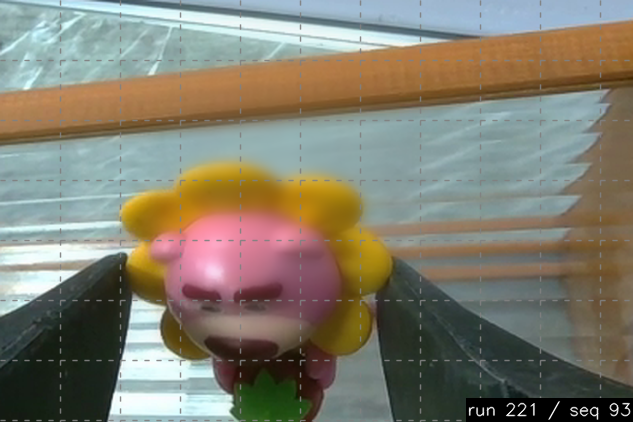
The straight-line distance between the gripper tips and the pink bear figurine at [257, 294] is 31 millimeters.
